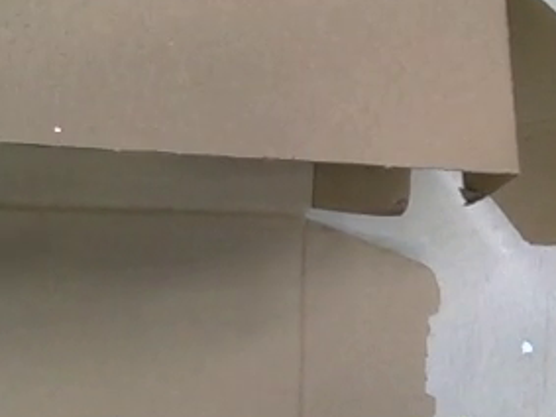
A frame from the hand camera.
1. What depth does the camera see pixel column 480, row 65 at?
I'd say 0.185 metres.
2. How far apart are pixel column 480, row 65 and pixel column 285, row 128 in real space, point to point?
I'd say 0.051 metres.
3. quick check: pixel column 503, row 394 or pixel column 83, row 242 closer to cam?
Pixel column 83, row 242 is nearer.
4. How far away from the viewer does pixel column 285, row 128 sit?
Maybe 0.162 metres.
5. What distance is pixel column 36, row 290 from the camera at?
It's 0.243 metres away.
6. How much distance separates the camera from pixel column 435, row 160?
Depth: 0.175 metres.
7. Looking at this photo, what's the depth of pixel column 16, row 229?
Pixel column 16, row 229 sits about 0.240 metres away.
